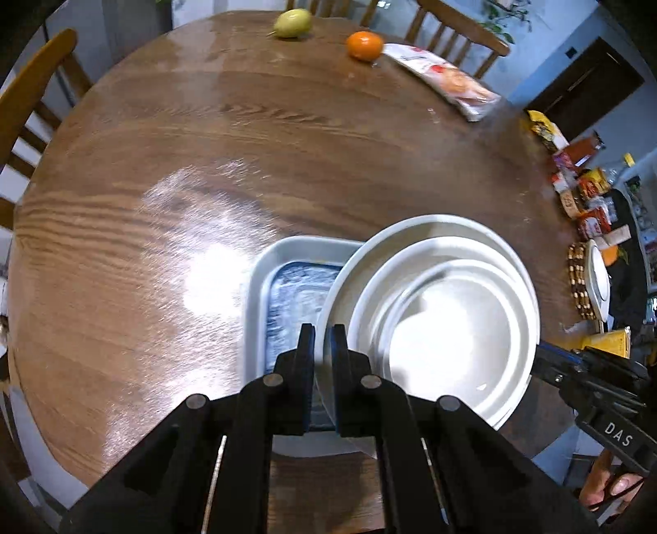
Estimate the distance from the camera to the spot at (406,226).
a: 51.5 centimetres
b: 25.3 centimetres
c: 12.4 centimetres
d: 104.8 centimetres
c: 12.4 centimetres
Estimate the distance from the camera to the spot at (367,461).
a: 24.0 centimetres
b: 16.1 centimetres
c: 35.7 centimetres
b: 16.1 centimetres
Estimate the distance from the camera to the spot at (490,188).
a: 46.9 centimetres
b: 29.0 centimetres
b: 29.0 centimetres
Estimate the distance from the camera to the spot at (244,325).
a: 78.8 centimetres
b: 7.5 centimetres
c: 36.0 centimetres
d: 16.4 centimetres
d: 16.4 centimetres
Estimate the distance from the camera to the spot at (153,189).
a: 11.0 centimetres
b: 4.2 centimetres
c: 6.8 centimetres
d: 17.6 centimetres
d: 17.6 centimetres
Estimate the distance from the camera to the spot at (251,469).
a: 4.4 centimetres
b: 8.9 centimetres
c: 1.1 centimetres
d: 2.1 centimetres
a: 4.4 centimetres
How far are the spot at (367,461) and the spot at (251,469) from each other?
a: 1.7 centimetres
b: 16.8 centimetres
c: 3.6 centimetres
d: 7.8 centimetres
b: 16.8 centimetres
